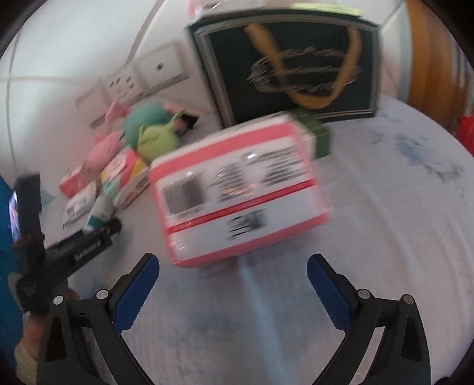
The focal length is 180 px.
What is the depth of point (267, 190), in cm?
11.9
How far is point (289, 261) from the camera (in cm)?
14.0
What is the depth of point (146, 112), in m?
0.243
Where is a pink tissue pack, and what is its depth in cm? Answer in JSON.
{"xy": [237, 189], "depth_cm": 12.1}
